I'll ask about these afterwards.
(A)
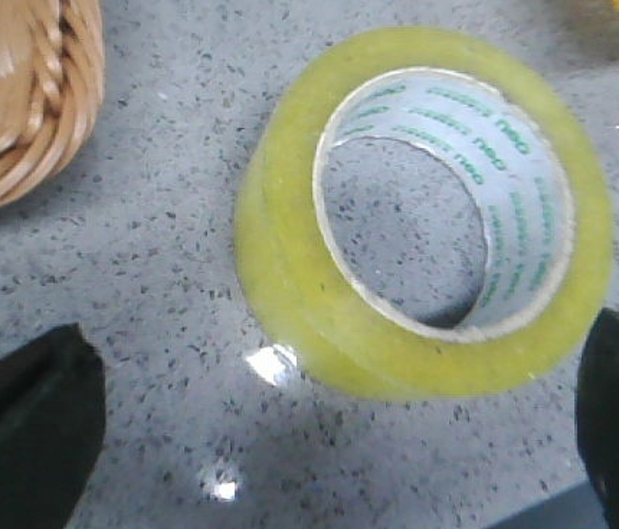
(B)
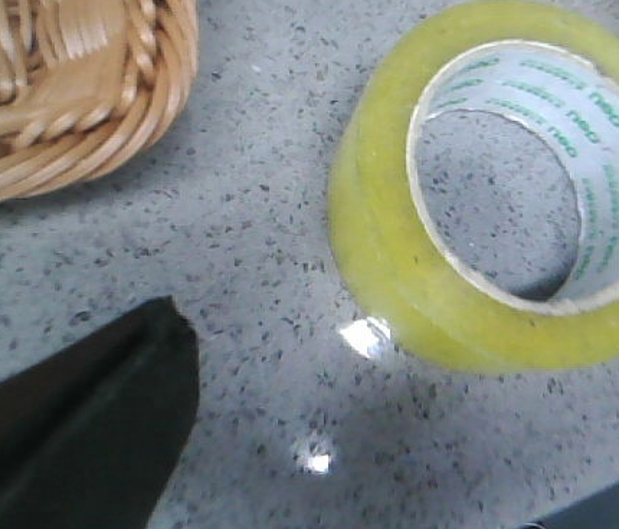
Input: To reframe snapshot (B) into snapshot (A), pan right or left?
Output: Right.
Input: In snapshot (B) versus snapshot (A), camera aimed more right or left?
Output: Left.
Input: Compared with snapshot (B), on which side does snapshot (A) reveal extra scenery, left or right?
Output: Right.
